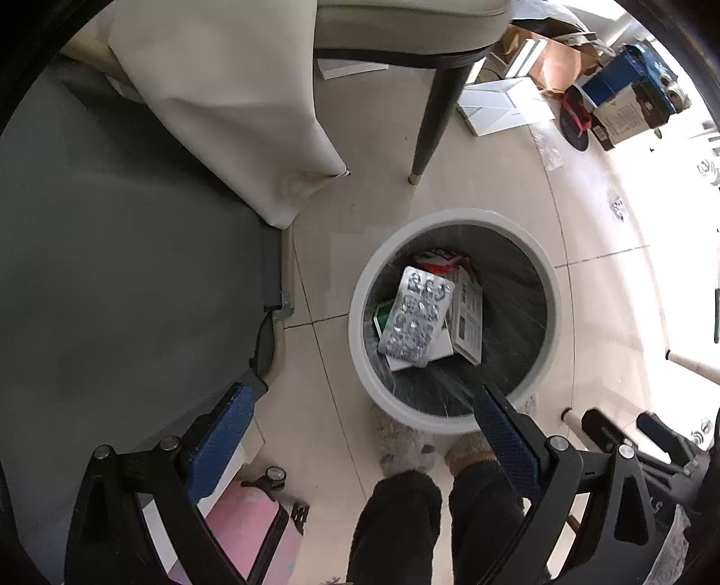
Find the depth of the pink suitcase seen at (252, 527).
a. 221 mm b. 389 mm c. 125 mm d. 687 mm
b
Say which is more distant from the camera: the round white trash bin seen at (360, 342) or the white medicine box seen at (467, 320).
a. the round white trash bin b. the white medicine box
b
What is the depth value of pixel (229, 204)?
a. 74 mm b. 319 mm c. 663 mm d. 153 mm
b
Tell me: the silver blister pack seen at (413, 317) or pixel (146, 166), which is nearer the camera?
a. pixel (146, 166) b. the silver blister pack seen at (413, 317)
a
I want the one farther from the camera, the dark chair leg seen at (429, 122) or pixel (321, 224).
a. the dark chair leg seen at (429, 122) b. pixel (321, 224)
b
What is the true 3D distance from pixel (513, 403) to the dark chair leg seen at (429, 122)?
a. 322 mm b. 577 mm c. 1034 mm
a
Between the silver blister pack seen at (413, 317) and pixel (407, 291), what's the distance?
a. 16 mm b. 30 mm c. 59 mm
b
i need the depth for pixel (407, 291)
a. 1150 mm b. 308 mm c. 2219 mm d. 595 mm
b
